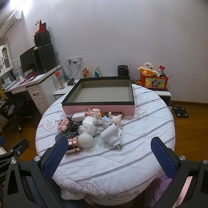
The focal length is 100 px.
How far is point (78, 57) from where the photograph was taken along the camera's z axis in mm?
1241

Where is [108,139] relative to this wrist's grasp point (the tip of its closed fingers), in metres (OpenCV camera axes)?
(0.003, 0.049, 0.123)

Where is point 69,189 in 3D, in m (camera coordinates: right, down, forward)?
(-0.093, 0.218, 0.173)

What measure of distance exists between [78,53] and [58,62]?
0.381 m

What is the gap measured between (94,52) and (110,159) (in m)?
1.272

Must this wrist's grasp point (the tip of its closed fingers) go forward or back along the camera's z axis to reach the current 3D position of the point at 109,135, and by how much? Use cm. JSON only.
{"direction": "forward", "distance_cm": 12.1}

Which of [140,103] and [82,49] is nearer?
[140,103]

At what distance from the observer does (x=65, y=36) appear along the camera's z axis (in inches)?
41.80

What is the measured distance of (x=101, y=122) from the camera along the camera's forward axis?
12.31 inches

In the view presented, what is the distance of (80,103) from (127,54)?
1062 millimetres

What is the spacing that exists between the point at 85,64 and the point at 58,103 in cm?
99.9

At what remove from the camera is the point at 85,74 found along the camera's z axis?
1270 millimetres

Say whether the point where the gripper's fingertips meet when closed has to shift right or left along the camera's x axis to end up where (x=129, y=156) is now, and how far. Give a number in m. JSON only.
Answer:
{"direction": "right", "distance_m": 0.059}

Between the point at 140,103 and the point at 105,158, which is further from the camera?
the point at 140,103

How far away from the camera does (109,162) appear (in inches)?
8.61

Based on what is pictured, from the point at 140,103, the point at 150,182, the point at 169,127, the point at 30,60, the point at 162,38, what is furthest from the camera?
the point at 30,60

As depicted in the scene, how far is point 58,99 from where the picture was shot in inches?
20.03

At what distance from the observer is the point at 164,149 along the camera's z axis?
73mm

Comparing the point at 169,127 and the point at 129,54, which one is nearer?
the point at 169,127

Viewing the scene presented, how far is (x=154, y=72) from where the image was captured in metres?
0.934

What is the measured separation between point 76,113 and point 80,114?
18 millimetres

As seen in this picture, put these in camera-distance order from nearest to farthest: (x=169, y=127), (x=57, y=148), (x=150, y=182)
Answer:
(x=57, y=148) → (x=150, y=182) → (x=169, y=127)

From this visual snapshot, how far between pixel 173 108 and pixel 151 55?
894 mm

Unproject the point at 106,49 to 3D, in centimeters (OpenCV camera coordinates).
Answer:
(2.8, -70.3, 112.6)

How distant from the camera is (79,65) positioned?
1.290 meters

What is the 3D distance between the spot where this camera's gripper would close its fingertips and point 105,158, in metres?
0.142

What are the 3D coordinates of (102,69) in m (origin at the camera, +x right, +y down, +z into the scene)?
(-0.026, -0.474, 1.306)
